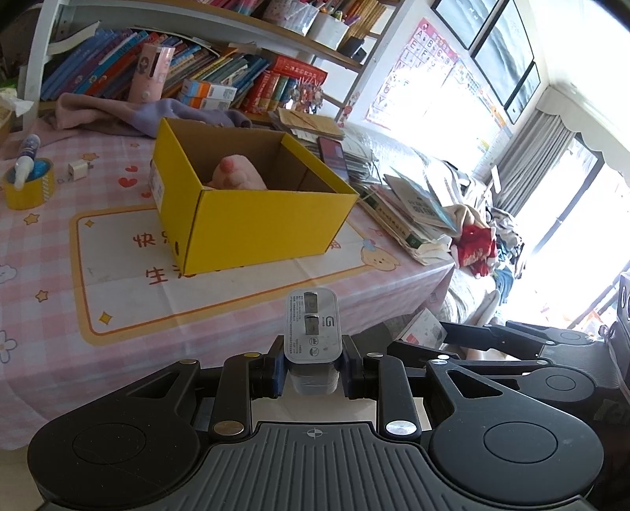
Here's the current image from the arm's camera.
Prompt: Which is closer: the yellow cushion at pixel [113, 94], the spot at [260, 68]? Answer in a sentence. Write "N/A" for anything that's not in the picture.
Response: N/A

